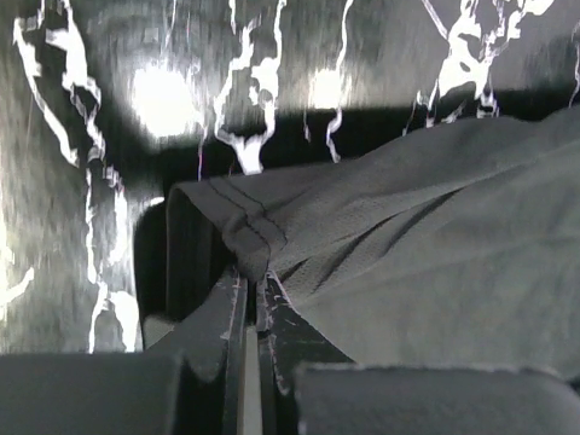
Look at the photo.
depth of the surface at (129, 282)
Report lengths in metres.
0.179 metres
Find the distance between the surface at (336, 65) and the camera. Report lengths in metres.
0.180 metres
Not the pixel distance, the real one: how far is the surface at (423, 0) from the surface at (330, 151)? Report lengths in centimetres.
6.8 centimetres
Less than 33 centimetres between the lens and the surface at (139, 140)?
yes
